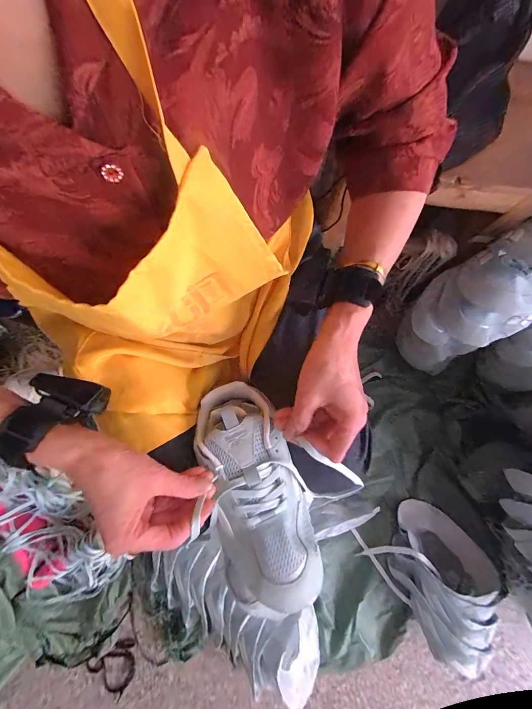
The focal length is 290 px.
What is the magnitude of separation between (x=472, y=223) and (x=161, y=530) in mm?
680

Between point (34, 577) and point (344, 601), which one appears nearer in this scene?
point (34, 577)

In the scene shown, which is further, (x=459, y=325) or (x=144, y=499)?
(x=459, y=325)

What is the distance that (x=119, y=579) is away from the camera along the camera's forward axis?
66.9cm

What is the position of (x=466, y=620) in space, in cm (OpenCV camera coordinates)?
(39.4, 52.3, 57.3)

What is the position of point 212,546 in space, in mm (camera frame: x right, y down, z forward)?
(-104, 377, 571)

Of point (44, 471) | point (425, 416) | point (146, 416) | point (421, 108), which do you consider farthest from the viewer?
point (425, 416)

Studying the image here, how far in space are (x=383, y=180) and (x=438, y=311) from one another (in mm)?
398

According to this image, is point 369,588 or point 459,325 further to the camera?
point 369,588

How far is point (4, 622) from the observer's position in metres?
0.591

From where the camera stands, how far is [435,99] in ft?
0.794

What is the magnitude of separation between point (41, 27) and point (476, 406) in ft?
2.876

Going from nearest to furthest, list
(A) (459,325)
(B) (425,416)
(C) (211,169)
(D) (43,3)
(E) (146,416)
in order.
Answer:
1. (D) (43,3)
2. (C) (211,169)
3. (E) (146,416)
4. (A) (459,325)
5. (B) (425,416)

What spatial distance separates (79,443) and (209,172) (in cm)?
24.5

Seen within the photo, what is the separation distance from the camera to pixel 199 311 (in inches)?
11.30

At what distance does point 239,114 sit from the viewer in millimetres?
185

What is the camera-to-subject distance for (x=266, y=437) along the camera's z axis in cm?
32.9

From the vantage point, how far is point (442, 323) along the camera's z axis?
1.825ft

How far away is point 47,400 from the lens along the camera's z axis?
0.931ft

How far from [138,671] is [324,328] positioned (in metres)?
0.892

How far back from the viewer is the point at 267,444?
0.326 metres

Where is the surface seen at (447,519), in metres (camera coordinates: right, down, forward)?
(0.438, 0.398, 0.704)

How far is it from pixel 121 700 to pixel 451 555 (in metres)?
0.810
